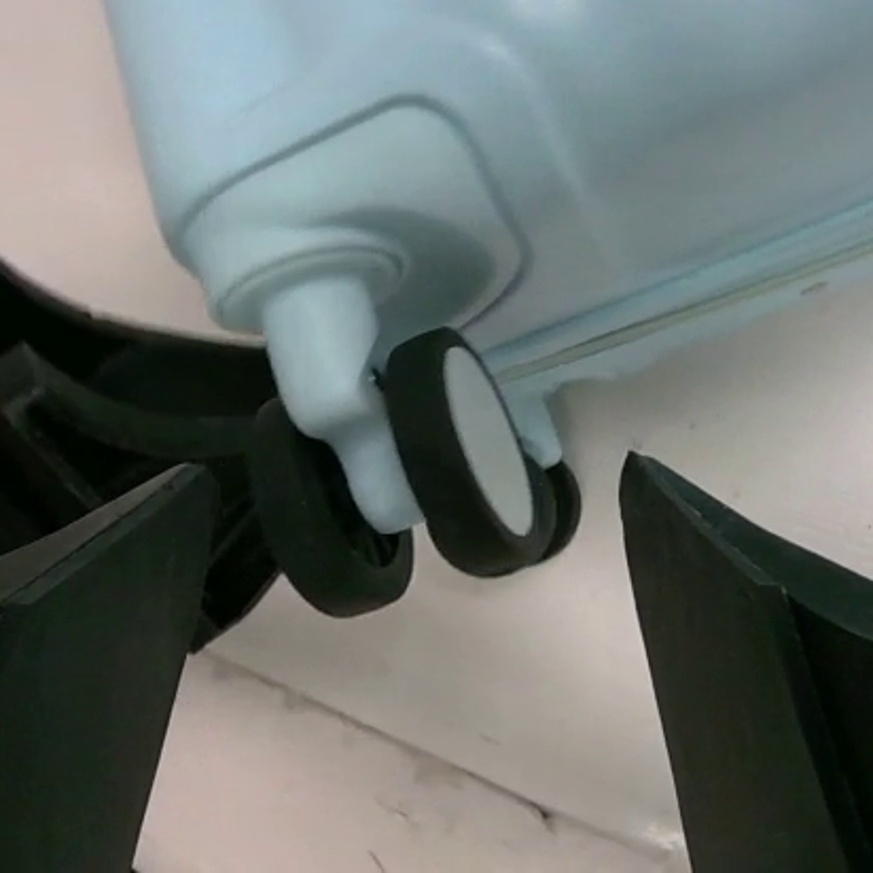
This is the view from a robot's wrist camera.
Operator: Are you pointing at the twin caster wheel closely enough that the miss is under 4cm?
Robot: Yep.
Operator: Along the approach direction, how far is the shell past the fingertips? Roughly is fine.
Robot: 6cm.
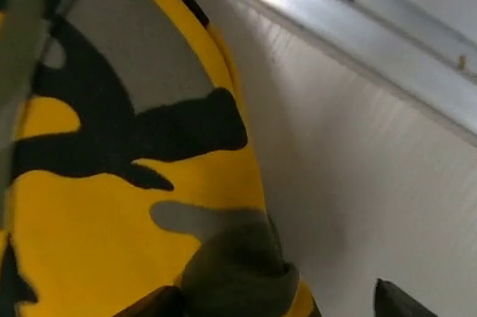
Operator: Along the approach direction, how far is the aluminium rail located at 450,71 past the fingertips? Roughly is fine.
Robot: 6cm.
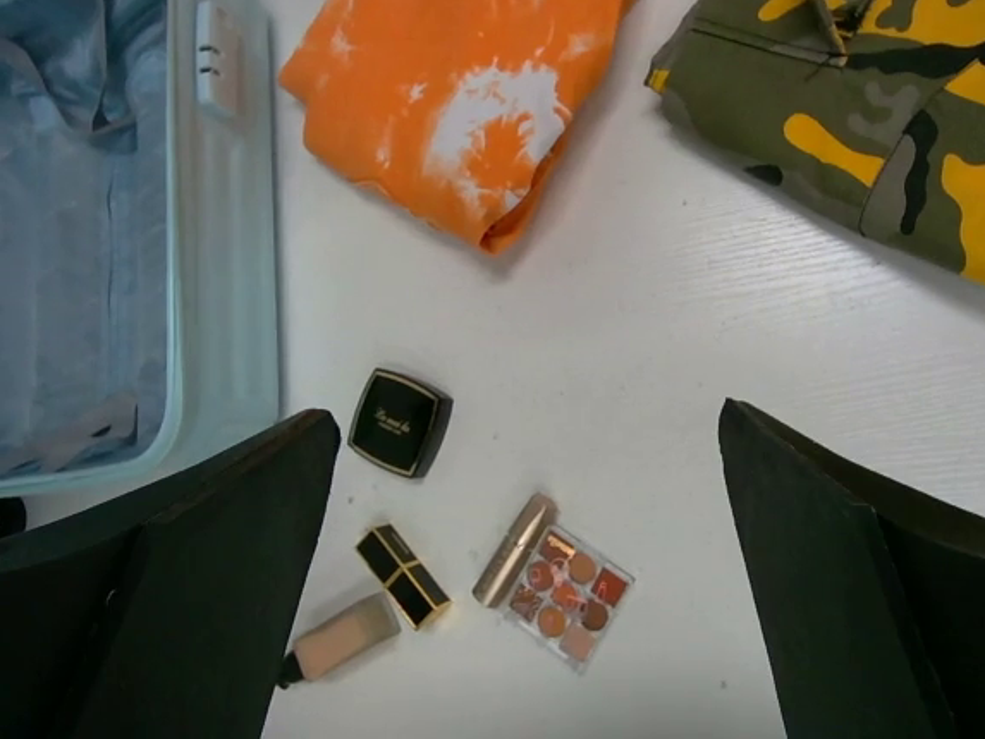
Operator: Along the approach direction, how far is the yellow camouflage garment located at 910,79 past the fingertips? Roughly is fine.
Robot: 26cm.
